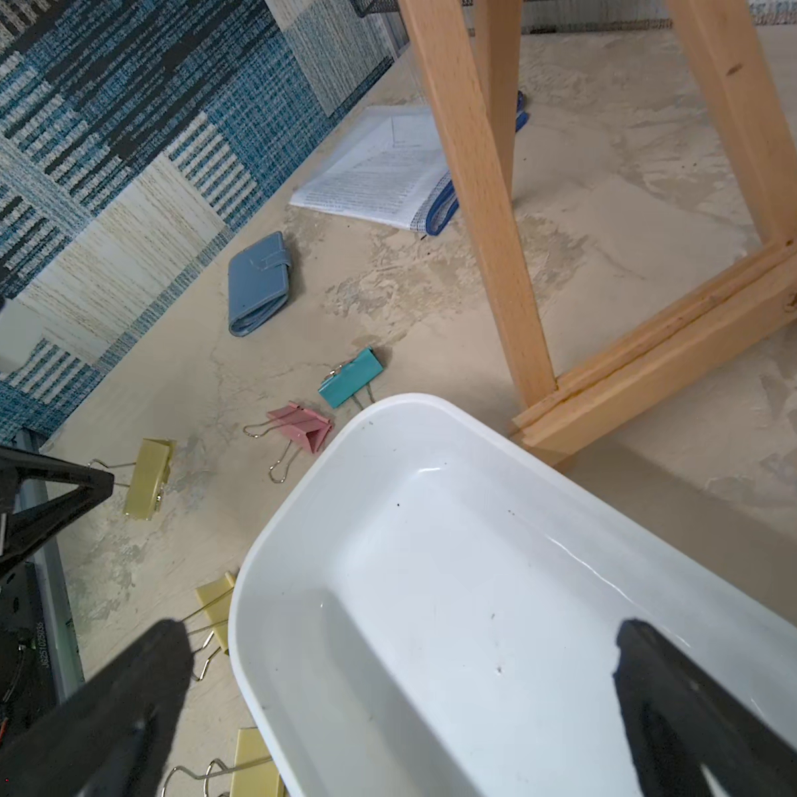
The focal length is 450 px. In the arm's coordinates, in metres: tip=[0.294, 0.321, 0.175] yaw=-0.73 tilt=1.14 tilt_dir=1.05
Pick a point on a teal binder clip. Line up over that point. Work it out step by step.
Teal binder clip: pixel (353, 374)
Where the gripper would land: (539, 702)
Error right in the picture: about -0.106 m
Error up in the picture: about 0.203 m
Picture right, in the arm's axes = (cos(yaw), sin(yaw)) = (cos(-0.73), sin(-0.73)) = (0.745, -0.667)
Picture up, in the arm's axes = (-sin(yaw), cos(yaw)) = (0.667, 0.745)
Move = error right * picture right + error up * picture up = -0.106 * (0.745, -0.667) + 0.203 * (0.667, 0.745) = (0.056, 0.222) m
Target = tip + move = (0.294, 0.321) + (0.056, 0.222) = (0.350, 0.543) m
Distance to move = sqrt(0.056^2 + 0.222^2) = 0.229 m
Lined up already (within 0.02 m)? 0.229 >= 0.02, so no
